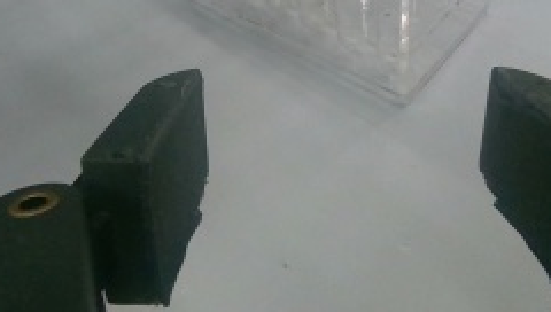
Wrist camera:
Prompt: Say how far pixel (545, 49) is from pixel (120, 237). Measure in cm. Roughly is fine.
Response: 23 cm

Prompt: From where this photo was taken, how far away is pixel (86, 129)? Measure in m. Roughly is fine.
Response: 0.25 m

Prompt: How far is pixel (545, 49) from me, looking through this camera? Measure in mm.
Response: 232 mm

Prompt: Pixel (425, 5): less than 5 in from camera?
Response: no

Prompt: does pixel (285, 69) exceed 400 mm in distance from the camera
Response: no

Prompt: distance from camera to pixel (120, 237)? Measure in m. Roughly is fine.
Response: 0.08 m

